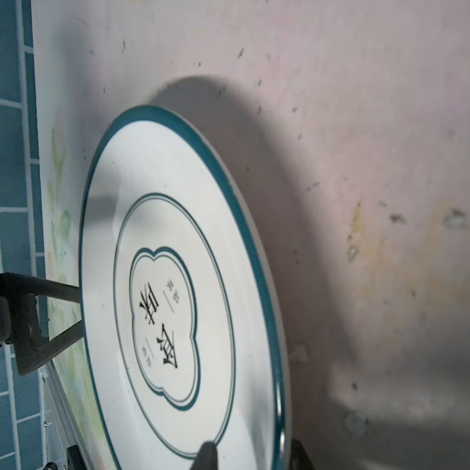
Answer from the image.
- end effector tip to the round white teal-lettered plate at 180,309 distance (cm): 6
